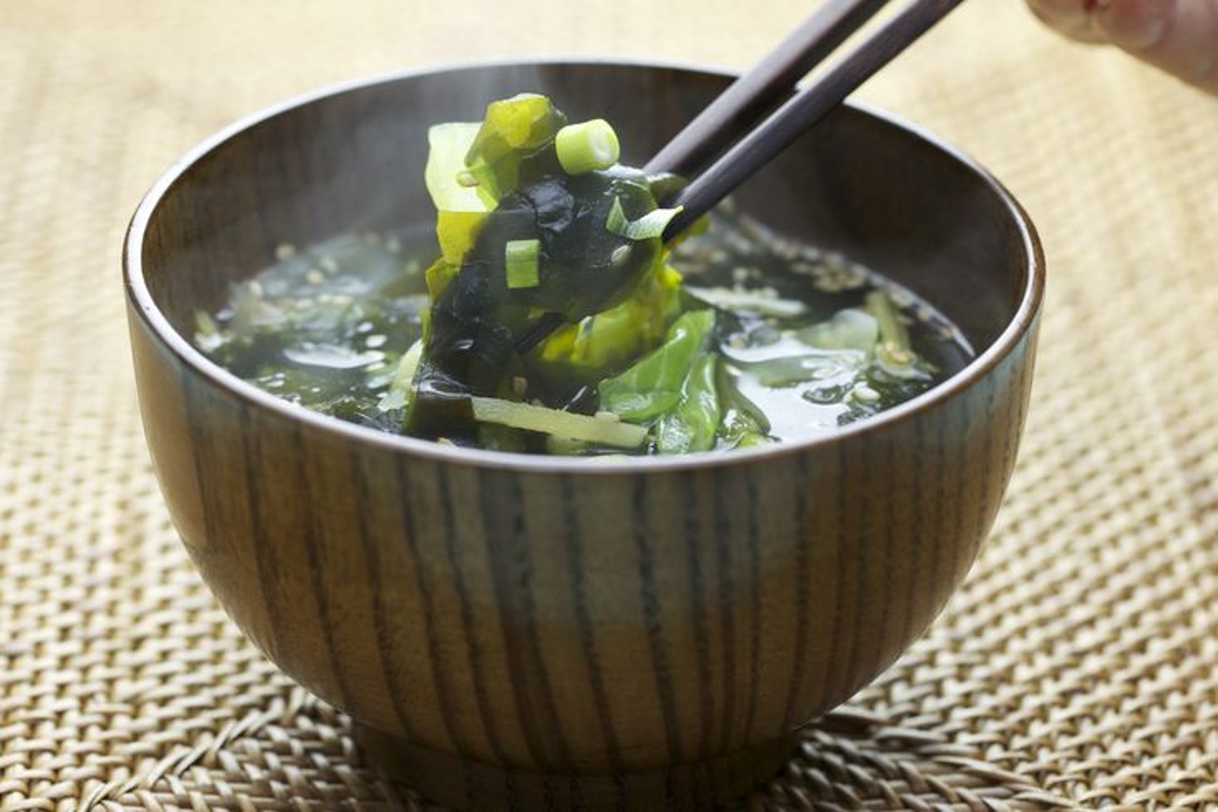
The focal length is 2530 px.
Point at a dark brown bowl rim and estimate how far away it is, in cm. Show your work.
Pixel: (547, 461)
Endpoints: (130, 282), (1031, 322)
Apparent size = √((1031 − 130)² + (322 − 282)²) = 902 px
Actual size ≈ 11.2 cm
Distance from the camera = focal length × actual size / apparent size = 2530 × 11.2 / 902 = 31.4 cm
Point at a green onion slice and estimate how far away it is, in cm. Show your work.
Pixel: (557, 423)
Endpoints: (471, 405), (645, 438)
Apparent size = √((645 − 471)² + (438 − 405)²) = 177 px
Actual size ≈ 2.4 cm
Distance from the camera = focal length × actual size / apparent size = 2530 × 2.4 / 177 = 34.3 cm
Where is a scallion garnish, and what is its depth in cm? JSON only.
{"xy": [638, 226], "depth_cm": 34.6}
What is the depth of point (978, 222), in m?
0.375
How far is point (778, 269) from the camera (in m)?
0.418
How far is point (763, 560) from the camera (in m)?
0.303
